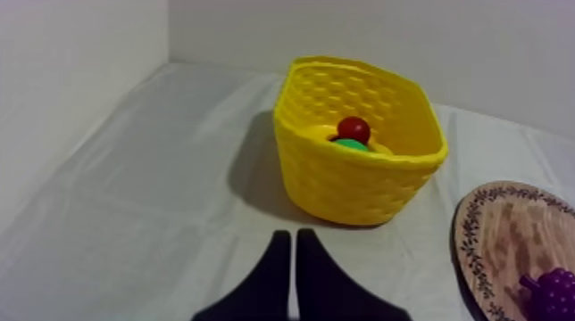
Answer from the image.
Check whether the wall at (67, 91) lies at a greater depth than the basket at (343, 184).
Yes.
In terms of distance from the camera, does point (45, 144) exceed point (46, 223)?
Yes.
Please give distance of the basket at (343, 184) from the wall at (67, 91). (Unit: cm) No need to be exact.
About 38 centimeters.
